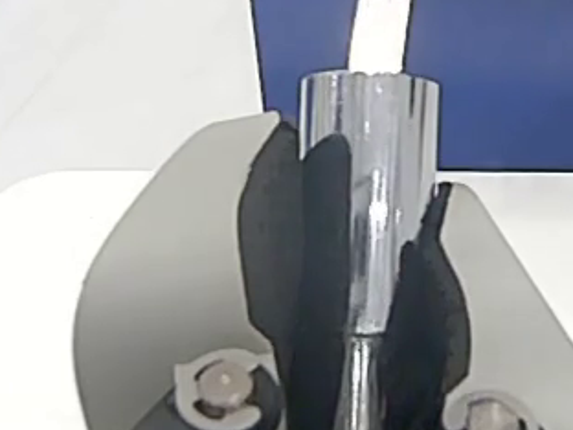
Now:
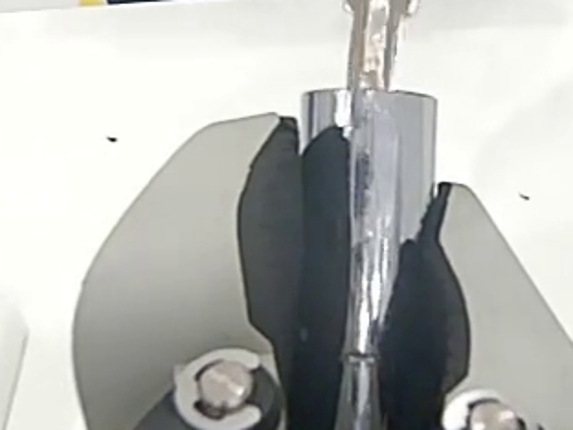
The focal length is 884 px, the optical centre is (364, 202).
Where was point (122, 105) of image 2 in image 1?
hidden
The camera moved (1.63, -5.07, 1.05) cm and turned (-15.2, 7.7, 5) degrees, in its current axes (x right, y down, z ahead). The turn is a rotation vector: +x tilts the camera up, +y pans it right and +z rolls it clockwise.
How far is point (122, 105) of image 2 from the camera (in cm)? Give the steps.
In image 1: hidden, so can't triangulate
Depth by eye ≈ 57.3 cm
